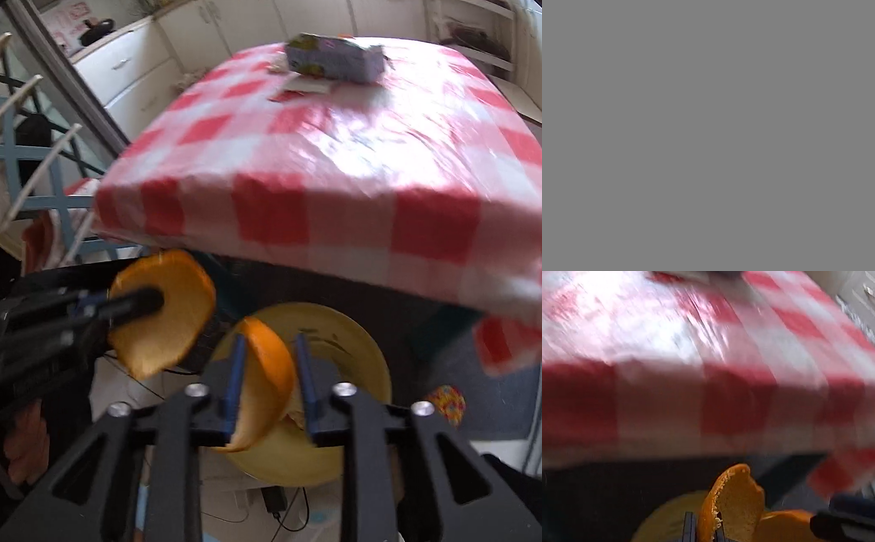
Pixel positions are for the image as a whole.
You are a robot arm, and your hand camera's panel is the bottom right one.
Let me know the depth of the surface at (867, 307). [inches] I'd say 30.3 inches.
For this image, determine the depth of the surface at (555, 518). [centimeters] It's 38.0 centimeters away.
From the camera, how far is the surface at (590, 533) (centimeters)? It's 45.5 centimeters away.
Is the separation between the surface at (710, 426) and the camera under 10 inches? yes
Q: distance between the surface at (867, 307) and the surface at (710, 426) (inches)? It's about 34.6 inches.
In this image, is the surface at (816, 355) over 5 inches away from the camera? yes
